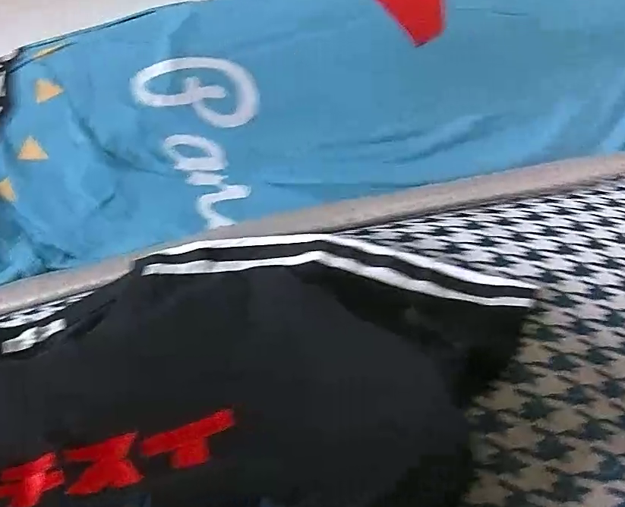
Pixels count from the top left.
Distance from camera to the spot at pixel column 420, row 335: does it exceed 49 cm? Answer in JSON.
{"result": false}
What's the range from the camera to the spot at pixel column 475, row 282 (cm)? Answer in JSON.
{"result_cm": 32.2}
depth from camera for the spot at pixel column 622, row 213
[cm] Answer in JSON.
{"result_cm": 37.7}
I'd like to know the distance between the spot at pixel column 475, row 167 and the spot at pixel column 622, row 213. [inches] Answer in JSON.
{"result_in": 4.7}
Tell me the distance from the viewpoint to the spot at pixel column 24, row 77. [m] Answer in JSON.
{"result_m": 0.369}
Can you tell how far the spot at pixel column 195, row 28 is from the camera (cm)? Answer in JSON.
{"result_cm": 38.0}
